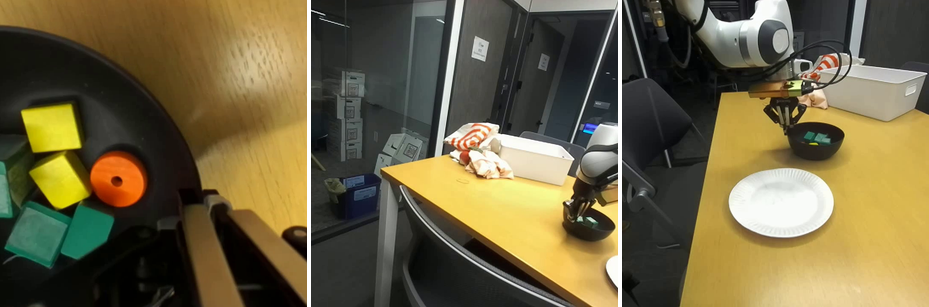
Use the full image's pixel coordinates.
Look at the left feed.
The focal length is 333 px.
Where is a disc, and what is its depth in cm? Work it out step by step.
Pixel: (119, 193)
Endpoints: (112, 151), (124, 207)
Size in pixels = √((124 - 112)² + (207 - 151)²) = 57 px
True size ≈ 3.8 cm
Distance from the camera = focal length · true size / size in pixels = 333 · 3.8 / 57 = 22.2 cm
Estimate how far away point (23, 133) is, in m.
0.211
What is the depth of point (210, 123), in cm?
20.5
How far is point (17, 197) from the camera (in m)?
0.203
